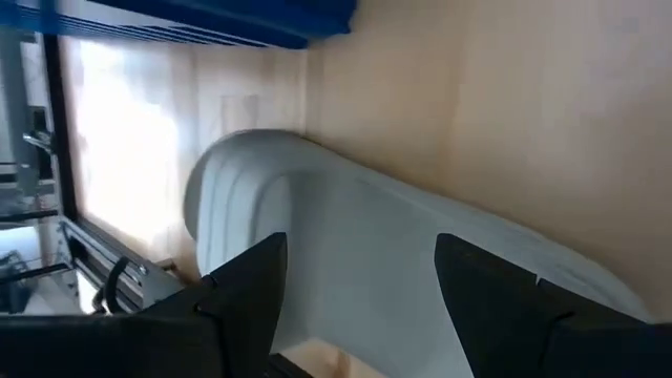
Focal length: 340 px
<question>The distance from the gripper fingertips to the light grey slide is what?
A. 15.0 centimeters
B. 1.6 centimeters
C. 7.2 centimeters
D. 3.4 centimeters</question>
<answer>C. 7.2 centimeters</answer>
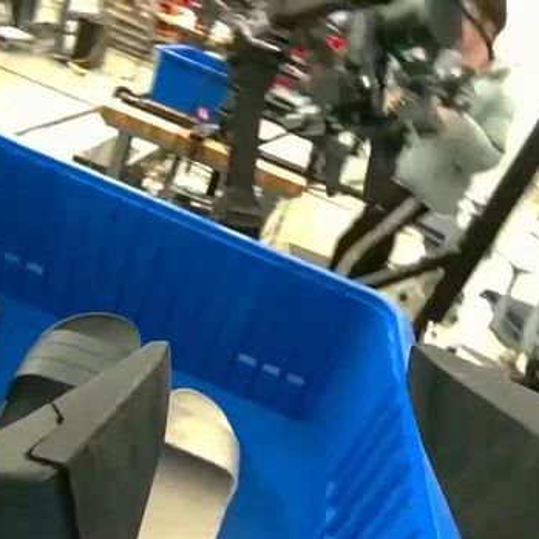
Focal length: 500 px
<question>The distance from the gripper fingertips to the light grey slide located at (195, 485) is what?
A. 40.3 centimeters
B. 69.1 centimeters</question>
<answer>A. 40.3 centimeters</answer>
